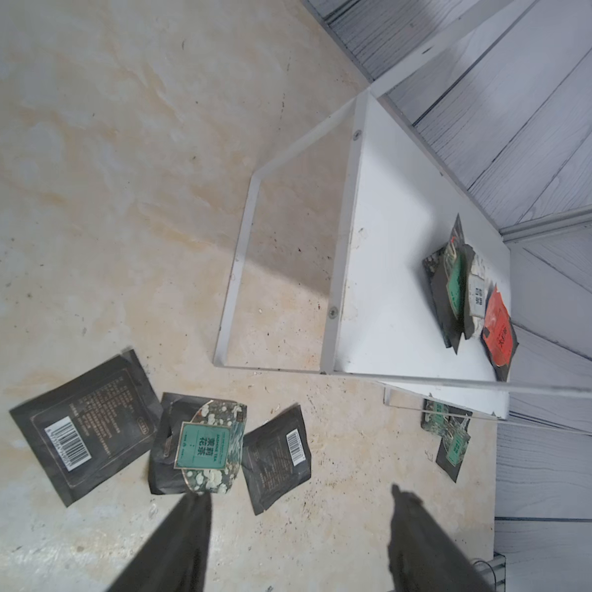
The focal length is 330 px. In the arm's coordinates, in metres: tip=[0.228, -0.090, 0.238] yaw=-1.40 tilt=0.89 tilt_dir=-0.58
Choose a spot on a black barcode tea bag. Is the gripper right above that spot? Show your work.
Black barcode tea bag: at (88, 426)
Spot straight below the gripper: (108, 412)
Gap right in the picture ≈ -0.014 m
Gap up in the picture ≈ -0.009 m
Picture right, in the arm's axes = (cos(yaw), sin(yaw)) = (cos(-1.40), sin(-1.40)) = (0.170, -0.985)
Picture up, in the arm's axes = (-sin(yaw), cos(yaw)) = (0.985, 0.170)
Move = gap right · picture right + gap up · picture up = -0.014 · (0.170, -0.985) + (-0.009) · (0.985, 0.170) = (-0.011, 0.012) m
Goal = tip + move = (0.228, -0.090) + (-0.011, 0.012) = (0.217, -0.078) m
Length of the move = √((-0.011)² + 0.012²) = 0.016 m
Lined up (within 0.02 m)? 0.016 < 0.02, so yes
